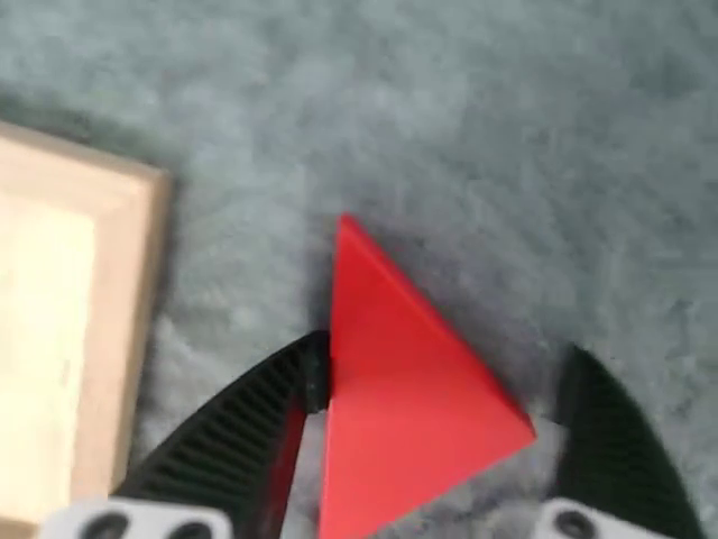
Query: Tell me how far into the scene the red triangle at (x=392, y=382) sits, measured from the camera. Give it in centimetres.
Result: 11.2 centimetres
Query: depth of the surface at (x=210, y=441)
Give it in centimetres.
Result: 8.9 centimetres
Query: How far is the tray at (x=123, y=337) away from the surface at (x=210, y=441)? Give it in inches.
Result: 1.4 inches
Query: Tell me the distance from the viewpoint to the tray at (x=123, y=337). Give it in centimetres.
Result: 11.0 centimetres
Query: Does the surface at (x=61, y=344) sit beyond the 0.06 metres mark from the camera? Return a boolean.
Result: True
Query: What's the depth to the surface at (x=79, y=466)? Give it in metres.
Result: 0.122 metres
